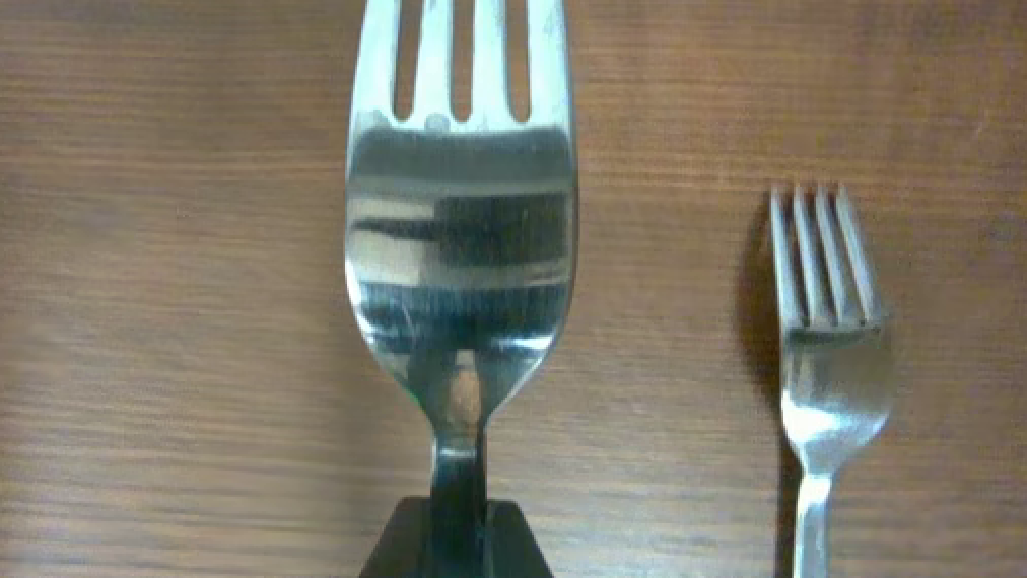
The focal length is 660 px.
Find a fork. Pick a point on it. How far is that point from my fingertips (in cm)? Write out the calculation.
Where the fingertips would meet: at (451, 531), depth ≈ 9.5 cm
Fork: at (835, 341), depth ≈ 15.6 cm
Forward = object depth - fingertip depth = 15.6 - 9.5 = 6.1 cm
Right of the fingertips ≈ 9.1 cm
Down from the fingertips ≈ -2.2 cm
Distance = sqrt(forward^2 + right^2 + down^2) = sqrt(6.1^2 + 9.1^2 + (-2.2)^2) = 11.2 cm
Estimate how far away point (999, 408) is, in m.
0.171
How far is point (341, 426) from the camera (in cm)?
17.0
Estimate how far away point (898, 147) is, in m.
0.167
